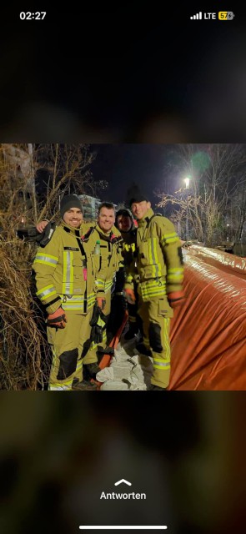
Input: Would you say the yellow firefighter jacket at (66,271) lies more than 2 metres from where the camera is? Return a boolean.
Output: True
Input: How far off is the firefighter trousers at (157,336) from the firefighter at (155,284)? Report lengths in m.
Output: Around 0.49 metres
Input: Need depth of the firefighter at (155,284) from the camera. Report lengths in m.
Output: Around 2.63 metres
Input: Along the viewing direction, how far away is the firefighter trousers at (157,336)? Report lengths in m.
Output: Around 2.70 metres
